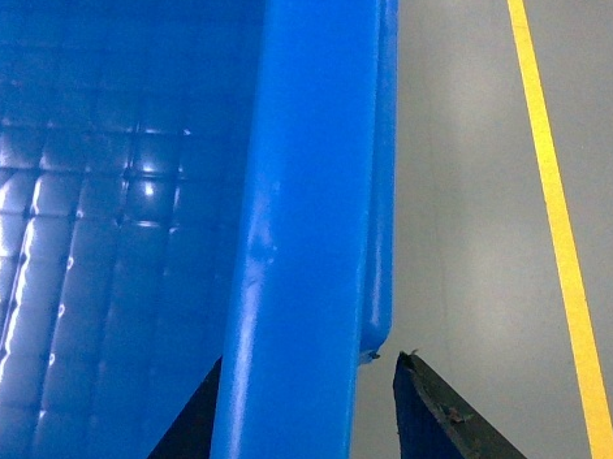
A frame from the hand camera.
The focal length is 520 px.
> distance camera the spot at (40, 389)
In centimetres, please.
20.9
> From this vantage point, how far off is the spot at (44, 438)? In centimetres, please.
20.4
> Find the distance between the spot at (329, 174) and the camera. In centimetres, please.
7.1
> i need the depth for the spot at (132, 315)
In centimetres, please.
21.8
